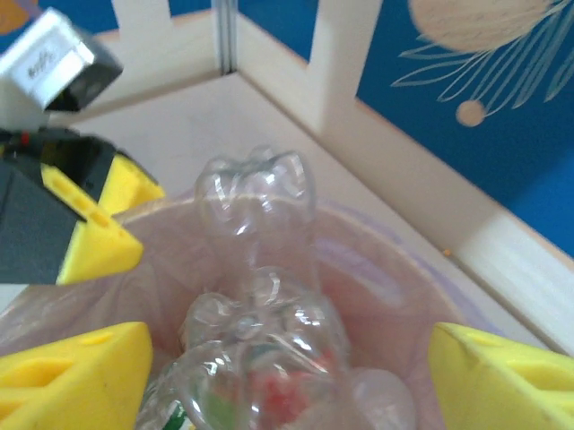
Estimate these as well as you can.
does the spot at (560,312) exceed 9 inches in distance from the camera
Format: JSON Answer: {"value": true}
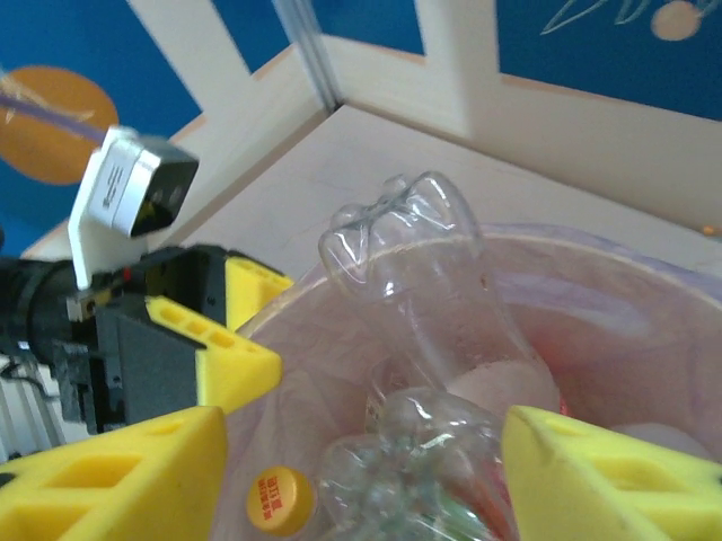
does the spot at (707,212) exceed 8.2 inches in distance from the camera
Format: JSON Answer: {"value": true}
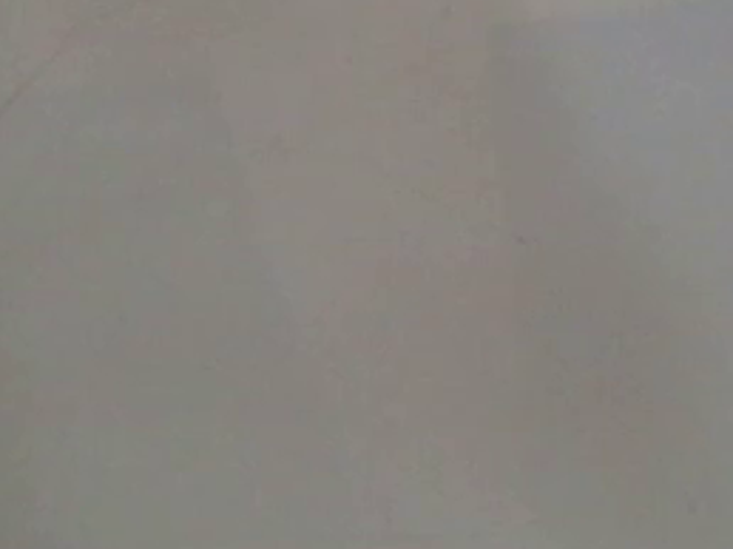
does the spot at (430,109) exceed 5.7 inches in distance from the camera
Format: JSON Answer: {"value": true}
